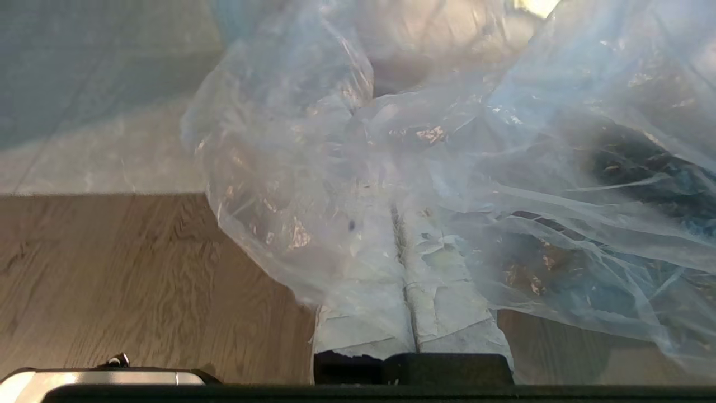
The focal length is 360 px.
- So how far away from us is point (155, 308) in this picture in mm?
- 762 mm.
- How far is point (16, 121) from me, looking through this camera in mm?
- 1071 mm.
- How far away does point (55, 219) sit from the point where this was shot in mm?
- 883 mm.
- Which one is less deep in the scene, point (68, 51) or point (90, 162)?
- Point (90, 162).
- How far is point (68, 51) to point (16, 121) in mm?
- 342 mm.
